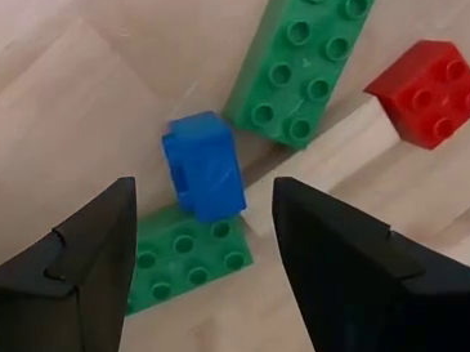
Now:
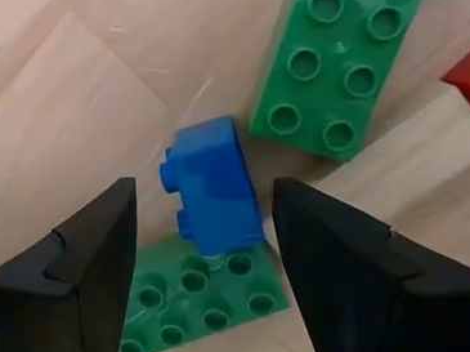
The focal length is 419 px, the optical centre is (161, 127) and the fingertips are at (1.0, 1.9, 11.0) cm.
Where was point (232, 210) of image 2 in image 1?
[223, 187]
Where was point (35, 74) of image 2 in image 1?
[45, 67]
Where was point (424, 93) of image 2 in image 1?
[354, 100]
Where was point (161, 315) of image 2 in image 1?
[153, 275]
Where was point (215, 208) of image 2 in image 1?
[210, 184]
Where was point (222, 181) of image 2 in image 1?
[215, 163]
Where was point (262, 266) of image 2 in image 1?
[237, 229]
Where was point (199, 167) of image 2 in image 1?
[200, 150]
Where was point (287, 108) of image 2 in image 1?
[266, 107]
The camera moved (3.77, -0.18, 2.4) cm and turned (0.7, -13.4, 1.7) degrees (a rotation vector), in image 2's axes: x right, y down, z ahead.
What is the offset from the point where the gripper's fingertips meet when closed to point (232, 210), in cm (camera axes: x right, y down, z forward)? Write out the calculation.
In image 1: (223, 187)
Lens distortion: small
With the camera's turn undone = (223, 187) rotated by (-0.7, 13.4, -1.7) degrees = (331, 193)
Disparity in x = 331 - 232 = 99 px
Pixels from centre = 331 - 161 = 170 px
Depth = (focal length * move right - pixels from centre * move ahead) / disparity = (419 * 3.77 - 170 * 2.4) / 99 = (1579.63 - 408) / 99 = 1171.63 / 99 = 11.8 cm
Right of the camera = (x - centre x) * depth / focal length = (232 - 161) * 11.8 / 419 = 2.0 cm
Down from the camera = (y - centre y) * depth / focal length = (210 - 127) * 11.8 / 419 = 2.3 cm
From the fingertips = (right, down, depth) - fingertips = (2.0, 2.3, 11.8) - (1.0, 1.9, 11.0) = (1.0, 0.4, 0.8) cm
Between the fingers? maybe
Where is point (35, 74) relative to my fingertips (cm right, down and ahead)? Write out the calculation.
In image 1: (45, 67)
Lens distortion: small
With the camera's turn undone = (45, 67) rotated by (-0.7, 13.4, -1.7) degrees = (144, 76)
Disparity in x = 144 - 35 = 109 px
Pixels from centre = 144 - 161 = -17 px
Depth = (focal length * move right - pixels from centre * move ahead) / disparity = (419 * 3.77 - (-17) * 2.4) / 109 = (1579.63 - (-40.8)) / 109 = 1620.43 / 109 = 14.9 cm
Right of the camera = (x - centre x) * depth / focal length = (35 - 161) * 14.9 / 419 = -4.5 cm
Down from the camera = (y - centre y) * depth / focal length = (74 - 127) * 14.9 / 419 = -1.9 cm
From the fingertips = (right, down, depth) - fingertips = (-4.5, -1.9, 14.9) - (1.0, 1.9, 11.0) = (-5.5, -3.8, 3.9) cm
Between the fingers? no
